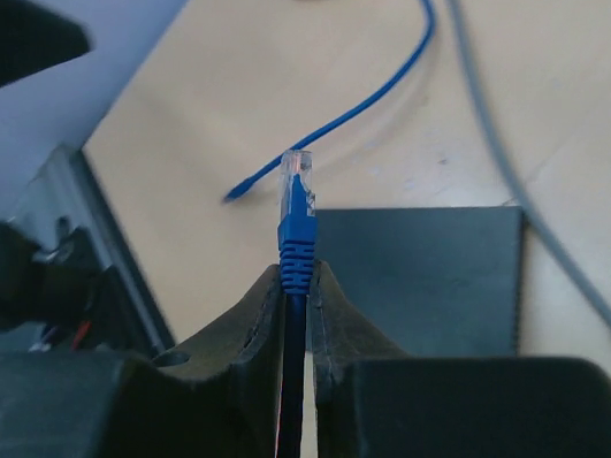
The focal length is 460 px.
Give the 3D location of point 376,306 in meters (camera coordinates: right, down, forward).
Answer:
(0.044, 0.047, 0.280)

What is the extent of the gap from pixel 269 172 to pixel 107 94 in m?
0.408

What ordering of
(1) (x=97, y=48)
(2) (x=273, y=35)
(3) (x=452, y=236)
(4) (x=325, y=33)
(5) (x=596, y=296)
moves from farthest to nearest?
(1) (x=97, y=48) → (2) (x=273, y=35) → (4) (x=325, y=33) → (3) (x=452, y=236) → (5) (x=596, y=296)

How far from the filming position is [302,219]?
123mm

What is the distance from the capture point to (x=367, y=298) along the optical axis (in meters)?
0.285

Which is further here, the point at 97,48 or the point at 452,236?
the point at 97,48

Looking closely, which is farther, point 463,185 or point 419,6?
point 419,6

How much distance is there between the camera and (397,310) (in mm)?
271

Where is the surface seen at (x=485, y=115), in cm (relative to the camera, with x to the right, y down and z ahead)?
(11.9, -7.5, 29.5)

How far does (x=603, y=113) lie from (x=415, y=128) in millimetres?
116

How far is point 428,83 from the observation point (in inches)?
12.95

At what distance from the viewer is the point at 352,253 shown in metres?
0.301

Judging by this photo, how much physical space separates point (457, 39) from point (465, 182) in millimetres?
115

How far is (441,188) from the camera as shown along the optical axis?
29.9 centimetres

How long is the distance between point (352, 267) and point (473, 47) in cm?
17.8

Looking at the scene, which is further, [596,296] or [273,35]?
[273,35]

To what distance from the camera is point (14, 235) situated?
417 mm

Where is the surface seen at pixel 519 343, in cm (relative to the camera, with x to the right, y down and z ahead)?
(11.5, 6.2, 24.3)

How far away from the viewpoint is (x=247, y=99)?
1.469 feet

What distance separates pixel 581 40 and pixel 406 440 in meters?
0.320

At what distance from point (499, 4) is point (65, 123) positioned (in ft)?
1.992

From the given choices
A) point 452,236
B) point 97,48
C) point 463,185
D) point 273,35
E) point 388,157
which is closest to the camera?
point 452,236

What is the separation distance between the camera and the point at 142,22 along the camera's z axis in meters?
0.635
